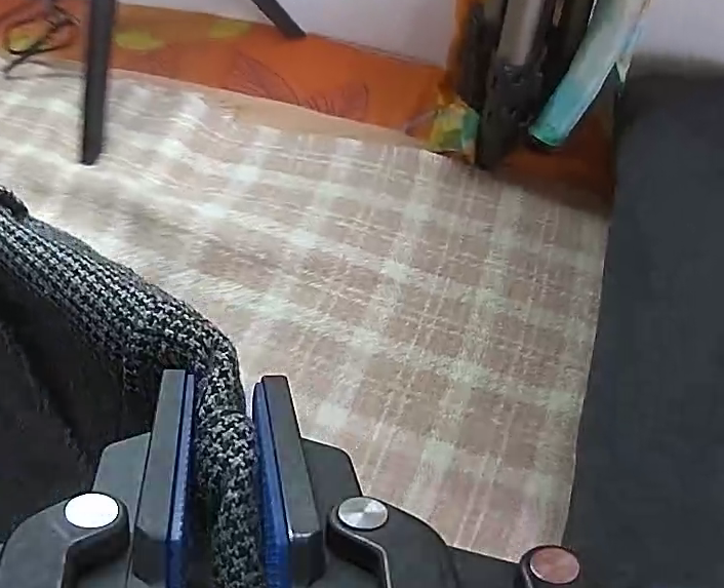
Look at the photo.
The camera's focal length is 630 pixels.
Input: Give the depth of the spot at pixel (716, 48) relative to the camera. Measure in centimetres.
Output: 31.9 centimetres
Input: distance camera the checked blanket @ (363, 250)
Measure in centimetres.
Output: 31.3 centimetres
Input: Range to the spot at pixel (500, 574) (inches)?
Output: 3.1 inches
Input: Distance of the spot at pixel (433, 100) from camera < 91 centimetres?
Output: yes
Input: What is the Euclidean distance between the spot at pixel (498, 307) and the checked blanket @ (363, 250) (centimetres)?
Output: 7.2 centimetres
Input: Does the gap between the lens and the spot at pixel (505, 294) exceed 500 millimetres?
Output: no
